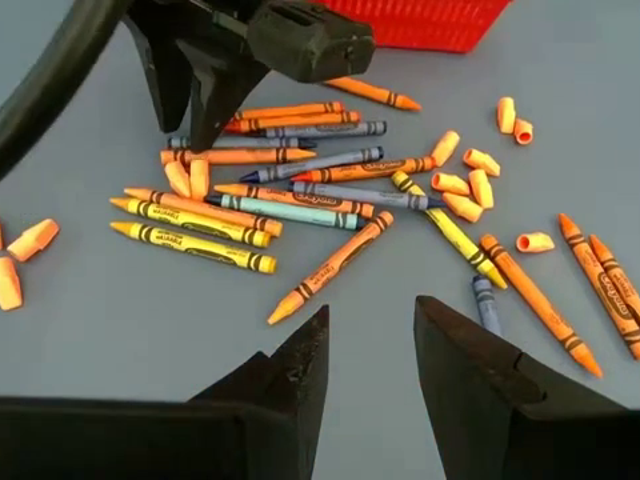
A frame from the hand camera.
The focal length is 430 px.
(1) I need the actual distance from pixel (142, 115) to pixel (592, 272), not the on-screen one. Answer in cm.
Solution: 28.9cm
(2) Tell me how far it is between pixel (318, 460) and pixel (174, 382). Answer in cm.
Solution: 7.4cm
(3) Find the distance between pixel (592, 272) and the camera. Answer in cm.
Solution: 24.2cm
